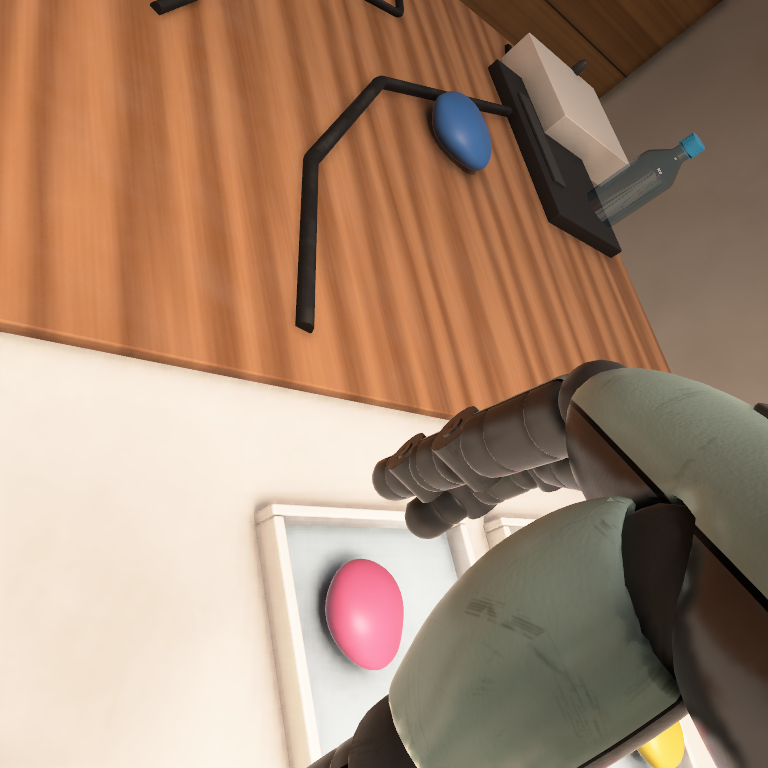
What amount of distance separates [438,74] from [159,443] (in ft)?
2.60

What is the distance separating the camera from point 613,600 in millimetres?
72

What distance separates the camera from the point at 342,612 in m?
0.44

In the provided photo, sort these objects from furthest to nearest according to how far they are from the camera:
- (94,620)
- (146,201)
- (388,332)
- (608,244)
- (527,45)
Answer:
1. (527,45)
2. (608,244)
3. (388,332)
4. (146,201)
5. (94,620)

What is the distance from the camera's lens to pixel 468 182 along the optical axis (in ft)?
3.05

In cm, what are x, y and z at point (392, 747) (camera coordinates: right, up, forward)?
(0.1, -4.2, 8.4)

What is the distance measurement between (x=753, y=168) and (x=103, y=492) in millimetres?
2017

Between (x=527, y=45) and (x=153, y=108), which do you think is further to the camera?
(x=527, y=45)

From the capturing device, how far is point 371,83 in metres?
0.84

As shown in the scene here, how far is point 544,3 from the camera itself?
1952mm

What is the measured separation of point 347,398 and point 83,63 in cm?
31.7

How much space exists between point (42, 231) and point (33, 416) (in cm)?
12.1

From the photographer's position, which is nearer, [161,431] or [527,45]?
[161,431]

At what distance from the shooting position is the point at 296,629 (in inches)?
16.52

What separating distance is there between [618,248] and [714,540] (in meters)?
1.19

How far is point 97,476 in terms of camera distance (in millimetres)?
402

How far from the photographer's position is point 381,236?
0.71 meters

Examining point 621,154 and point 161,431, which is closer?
point 161,431

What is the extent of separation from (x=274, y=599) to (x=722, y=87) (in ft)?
6.97

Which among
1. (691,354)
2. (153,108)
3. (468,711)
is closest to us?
(468,711)

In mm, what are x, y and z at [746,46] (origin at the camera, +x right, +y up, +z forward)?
(1004, 935, 2002)

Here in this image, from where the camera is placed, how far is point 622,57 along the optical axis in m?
2.18

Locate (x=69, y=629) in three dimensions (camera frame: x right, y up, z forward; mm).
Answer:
(-154, -120, 355)
